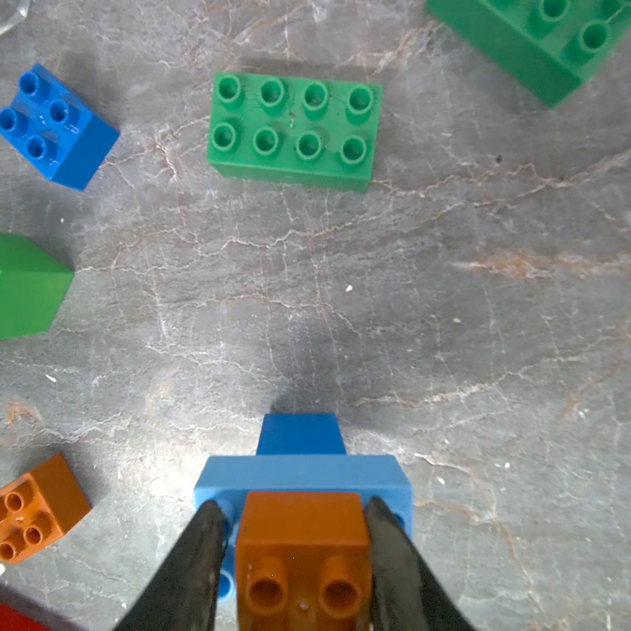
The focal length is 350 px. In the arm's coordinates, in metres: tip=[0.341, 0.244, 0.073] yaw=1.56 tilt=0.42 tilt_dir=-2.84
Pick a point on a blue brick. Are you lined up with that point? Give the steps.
Blue brick: at (300, 435)
Where the gripper would land: (294, 515)
Offset right in the picture ~ -0.004 m
Offset up in the picture ~ 0.002 m
Picture right, in the arm's axes = (cos(yaw), sin(yaw)) = (cos(1.56), sin(1.56)) = (0.011, 1.000)
Picture up, in the arm's axes = (-sin(yaw), cos(yaw)) = (-1.000, 0.011)
Move = offset right * picture right + offset up * picture up = -0.004 * (0.011, 1.000) + 0.002 * (-1.000, 0.011) = (-0.002, -0.004) m
Goal = tip + move = (0.341, 0.244) + (-0.002, -0.004) = (0.339, 0.240) m
Distance to move = sqrt((-0.002)**2 + (-0.004)**2) = 0.004 m
Lined up (within 0.02 m)? 0.004 < 0.02, so yes
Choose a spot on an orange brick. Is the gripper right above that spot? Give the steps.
Orange brick: at (303, 540)
Where the gripper would land: (294, 515)
Offset right in the picture ~ 0.004 m
Offset up in the picture ~ 0.003 m
Picture right, in the arm's axes = (cos(yaw), sin(yaw)) = (cos(1.56), sin(1.56)) = (0.011, 1.000)
Picture up, in the arm's axes = (-sin(yaw), cos(yaw)) = (-1.000, 0.011)
Move = offset right * picture right + offset up * picture up = 0.004 * (0.011, 1.000) + 0.003 * (-1.000, 0.011) = (-0.003, 0.004) m
Goal = tip + move = (0.341, 0.244) + (-0.003, 0.004) = (0.338, 0.248) m
Distance to move = sqrt((-0.003)**2 + 0.004**2) = 0.005 m
Lined up (within 0.02 m)? 0.005 < 0.02, so yes
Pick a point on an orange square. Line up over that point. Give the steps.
Orange square: at (35, 509)
Where the gripper would land: (294, 515)
Offset right in the picture ~ -0.124 m
Offset up in the picture ~ -0.036 m
Picture right, in the arm's axes = (cos(yaw), sin(yaw)) = (cos(1.56), sin(1.56)) = (0.011, 1.000)
Picture up, in the arm's axes = (-sin(yaw), cos(yaw)) = (-1.000, 0.011)
Move = offset right * picture right + offset up * picture up = -0.124 * (0.011, 1.000) + (-0.036) * (-1.000, 0.011) = (0.035, -0.124) m
Goal = tip + move = (0.341, 0.244) + (0.035, -0.124) = (0.376, 0.120) m
Distance to move = sqrt(0.035**2 + (-0.124)**2) = 0.129 m
Lined up before moving (within 0.02 m)? 0.129 >= 0.02, so no
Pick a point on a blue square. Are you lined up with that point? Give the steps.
Blue square: at (55, 125)
Where the gripper would land: (294, 515)
Offset right in the picture ~ -0.105 m
Offset up in the picture ~ 0.119 m
Picture right, in the arm's axes = (cos(yaw), sin(yaw)) = (cos(1.56), sin(1.56)) = (0.011, 1.000)
Picture up, in the arm's axes = (-sin(yaw), cos(yaw)) = (-1.000, 0.011)
Move = offset right * picture right + offset up * picture up = -0.105 * (0.011, 1.000) + 0.119 * (-1.000, 0.011) = (-0.120, -0.104) m
Goal = tip + move = (0.341, 0.244) + (-0.120, -0.104) = (0.221, 0.140) m
Distance to move = sqrt((-0.120)**2 + (-0.104)**2) = 0.159 m
Lined up (within 0.02 m)? 0.159 >= 0.02, so no
